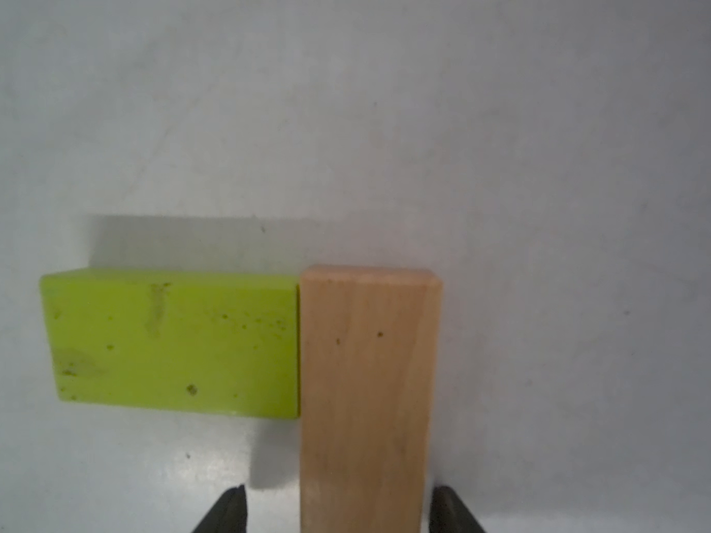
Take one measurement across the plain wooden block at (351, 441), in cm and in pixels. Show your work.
Actual size ~ 2.9 cm
Opposite edges: (300, 441), (428, 442)
Size in pixels = sqrt((428 - 300)**2 + (442 - 441)**2) = 128 px
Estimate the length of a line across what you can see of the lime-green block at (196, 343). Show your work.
Actual size ~ 5.9 cm
Opposite edges: (48, 339), (299, 347)
Size in pixels = sqrt((299 - 48)**2 + (347 - 339)**2) = 251 px
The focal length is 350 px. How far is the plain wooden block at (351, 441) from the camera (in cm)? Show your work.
Distance from the camera = focal length * actual size / size in pixels = 350 * 2.9 / 128 = 7.9 cm
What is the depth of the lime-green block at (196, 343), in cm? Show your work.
Distance from the camera = focal length * actual size / size in pixels = 350 * 5.9 / 251 = 8.2 cm
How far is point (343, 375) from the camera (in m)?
0.075
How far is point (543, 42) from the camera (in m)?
0.069
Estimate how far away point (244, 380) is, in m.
0.078
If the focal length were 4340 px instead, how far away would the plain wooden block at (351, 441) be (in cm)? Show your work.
Distance from the camera = focal length * actual size / size in pixels = 4340 * 2.9 / 128 = 98.3 cm
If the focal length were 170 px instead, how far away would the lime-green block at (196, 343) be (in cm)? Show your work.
Distance from the camera = focal length * actual size / size in pixels = 170 * 5.9 / 251 = 4.0 cm
